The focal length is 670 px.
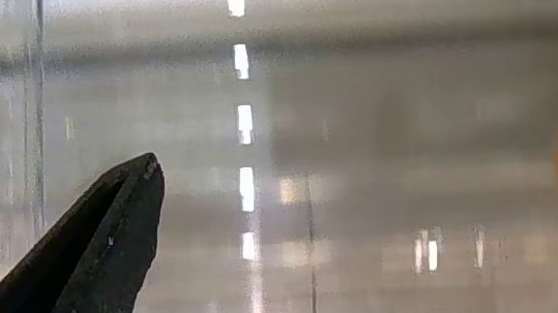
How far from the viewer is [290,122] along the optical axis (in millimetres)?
308

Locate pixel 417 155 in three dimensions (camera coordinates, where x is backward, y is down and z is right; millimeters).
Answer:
(-296, -1, 63)

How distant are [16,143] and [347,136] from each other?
0.495ft

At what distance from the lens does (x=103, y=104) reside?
320 mm

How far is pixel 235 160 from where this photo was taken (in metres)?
0.308

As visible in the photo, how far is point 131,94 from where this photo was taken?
1.047 ft

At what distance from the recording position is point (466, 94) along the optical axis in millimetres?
299

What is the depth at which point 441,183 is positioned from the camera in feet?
0.954

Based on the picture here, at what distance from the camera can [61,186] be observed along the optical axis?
1.038 ft

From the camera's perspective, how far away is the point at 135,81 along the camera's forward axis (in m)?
0.320

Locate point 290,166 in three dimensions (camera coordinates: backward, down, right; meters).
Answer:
(-0.304, 0.005, 0.006)

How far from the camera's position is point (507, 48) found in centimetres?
30.0

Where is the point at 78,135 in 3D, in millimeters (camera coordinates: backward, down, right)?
(-319, -9, -89)
